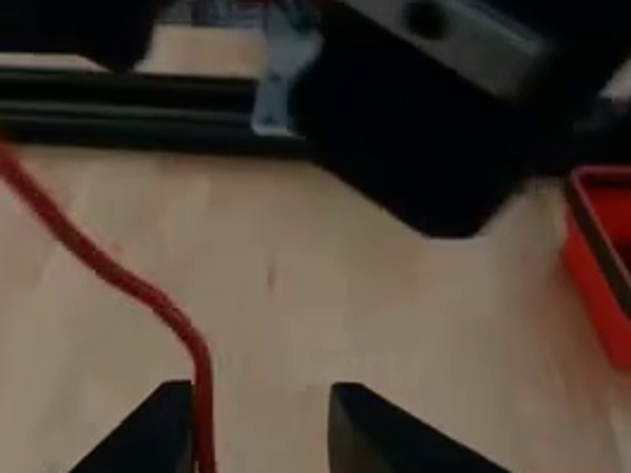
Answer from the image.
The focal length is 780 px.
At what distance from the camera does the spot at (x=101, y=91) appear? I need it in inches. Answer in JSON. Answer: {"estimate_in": 21.9}
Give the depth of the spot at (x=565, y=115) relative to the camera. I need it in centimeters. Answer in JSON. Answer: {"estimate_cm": 11.0}
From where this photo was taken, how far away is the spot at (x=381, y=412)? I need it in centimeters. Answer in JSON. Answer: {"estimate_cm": 9.6}
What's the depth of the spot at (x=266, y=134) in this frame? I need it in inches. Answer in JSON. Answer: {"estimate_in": 20.6}
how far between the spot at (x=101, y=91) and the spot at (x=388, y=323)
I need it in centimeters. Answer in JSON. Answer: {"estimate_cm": 27.8}
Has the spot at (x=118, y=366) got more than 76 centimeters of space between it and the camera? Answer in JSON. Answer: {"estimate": false}
